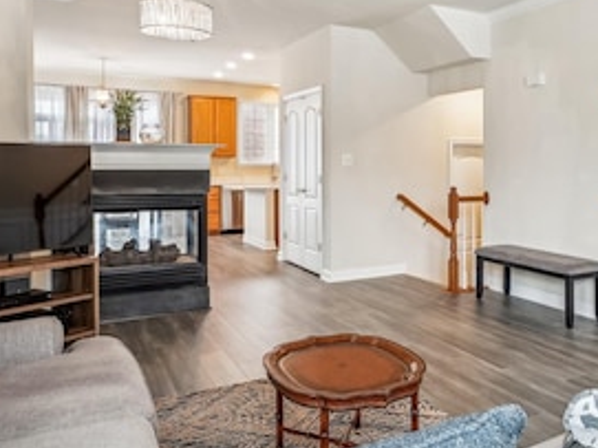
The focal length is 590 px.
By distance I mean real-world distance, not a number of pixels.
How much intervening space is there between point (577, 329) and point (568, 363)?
701 mm

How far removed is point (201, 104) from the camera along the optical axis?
10.1 metres

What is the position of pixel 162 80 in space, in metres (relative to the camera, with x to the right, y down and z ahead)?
(-2.03, -2.31, 9.92)

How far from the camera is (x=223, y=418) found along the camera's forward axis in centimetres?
290

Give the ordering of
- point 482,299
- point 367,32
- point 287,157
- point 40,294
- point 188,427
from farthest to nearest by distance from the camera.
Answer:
1. point 287,157
2. point 367,32
3. point 482,299
4. point 40,294
5. point 188,427

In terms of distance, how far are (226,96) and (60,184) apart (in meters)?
6.45

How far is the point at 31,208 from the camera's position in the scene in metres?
3.98

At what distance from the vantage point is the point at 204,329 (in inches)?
175

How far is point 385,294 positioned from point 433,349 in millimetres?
1570

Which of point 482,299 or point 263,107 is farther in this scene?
point 263,107

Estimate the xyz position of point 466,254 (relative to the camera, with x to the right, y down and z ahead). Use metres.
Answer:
(1.82, 0.33, 6.17)

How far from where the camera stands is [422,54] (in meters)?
5.55

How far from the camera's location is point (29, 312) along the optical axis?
3972 millimetres

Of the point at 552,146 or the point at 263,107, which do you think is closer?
the point at 552,146

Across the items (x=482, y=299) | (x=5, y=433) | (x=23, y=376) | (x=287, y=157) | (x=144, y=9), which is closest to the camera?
(x=5, y=433)

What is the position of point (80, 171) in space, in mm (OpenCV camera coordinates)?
(-1293, -362, 4119)

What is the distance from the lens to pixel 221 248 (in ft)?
27.9

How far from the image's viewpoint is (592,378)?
298cm

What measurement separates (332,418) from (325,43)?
405 centimetres

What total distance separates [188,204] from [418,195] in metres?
2.35

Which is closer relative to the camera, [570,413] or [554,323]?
[570,413]

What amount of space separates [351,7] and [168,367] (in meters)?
3.17

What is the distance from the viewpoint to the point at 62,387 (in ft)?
7.26
